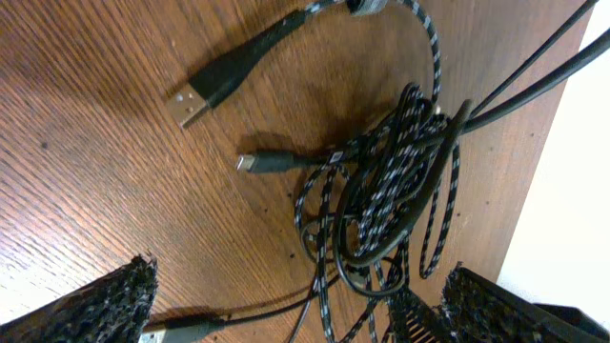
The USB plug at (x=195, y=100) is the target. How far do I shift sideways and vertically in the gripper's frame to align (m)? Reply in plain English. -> The in-plane displacement from the gripper axis to the USB plug at (x=195, y=100) amounts to 0.046 metres left and 0.042 metres up.
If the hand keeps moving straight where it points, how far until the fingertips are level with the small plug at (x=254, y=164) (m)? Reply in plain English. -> In the gripper's forward direction, the gap from the tips to the small plug at (x=254, y=164) measures 0.076 metres.
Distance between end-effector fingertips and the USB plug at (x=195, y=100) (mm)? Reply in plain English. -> The Euclidean distance from the gripper fingertips to the USB plug at (x=195, y=100) is 86 millimetres.
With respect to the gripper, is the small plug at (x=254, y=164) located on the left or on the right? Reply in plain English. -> In the photo, the small plug at (x=254, y=164) is found to the left of the gripper.
